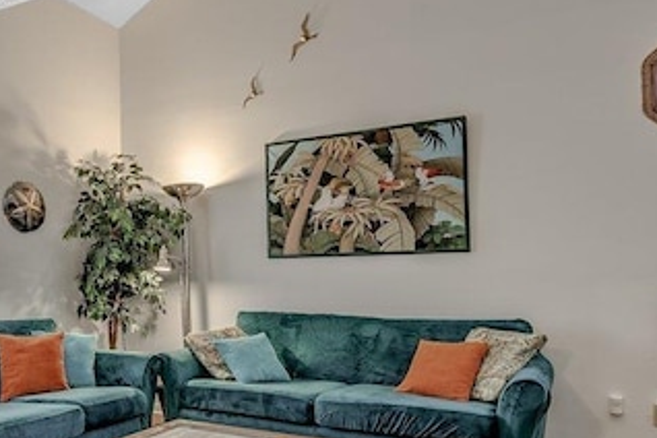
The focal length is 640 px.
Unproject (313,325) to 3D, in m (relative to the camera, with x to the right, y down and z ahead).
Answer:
(-0.12, 0.70, 4.25)

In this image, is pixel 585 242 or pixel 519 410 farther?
pixel 585 242

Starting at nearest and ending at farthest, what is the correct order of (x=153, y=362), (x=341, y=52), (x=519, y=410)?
(x=519, y=410), (x=153, y=362), (x=341, y=52)

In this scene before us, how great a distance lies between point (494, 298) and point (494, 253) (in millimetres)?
274

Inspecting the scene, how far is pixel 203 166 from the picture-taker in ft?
16.1

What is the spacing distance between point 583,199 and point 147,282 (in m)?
2.79

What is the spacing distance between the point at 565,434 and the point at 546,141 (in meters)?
1.69

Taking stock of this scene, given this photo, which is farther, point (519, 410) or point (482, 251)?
point (482, 251)

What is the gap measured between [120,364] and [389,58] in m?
2.61

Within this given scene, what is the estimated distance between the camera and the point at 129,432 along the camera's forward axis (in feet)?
11.4

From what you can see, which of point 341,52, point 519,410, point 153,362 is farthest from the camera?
point 341,52

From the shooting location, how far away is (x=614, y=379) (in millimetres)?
3884

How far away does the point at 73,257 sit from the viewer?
15.1 feet

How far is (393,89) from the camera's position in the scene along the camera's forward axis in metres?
4.41

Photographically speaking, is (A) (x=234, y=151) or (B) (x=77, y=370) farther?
(A) (x=234, y=151)

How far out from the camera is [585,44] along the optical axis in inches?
159

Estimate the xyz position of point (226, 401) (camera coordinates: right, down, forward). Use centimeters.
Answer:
(-61, 108, 370)

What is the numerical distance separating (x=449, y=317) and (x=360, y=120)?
1.40m

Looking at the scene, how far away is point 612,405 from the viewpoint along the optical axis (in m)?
3.87

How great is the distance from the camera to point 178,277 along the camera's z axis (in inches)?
194

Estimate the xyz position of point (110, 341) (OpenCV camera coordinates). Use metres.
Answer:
(-1.61, 0.91, 4.52)

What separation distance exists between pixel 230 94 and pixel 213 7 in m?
0.69

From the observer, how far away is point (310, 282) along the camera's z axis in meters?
4.53
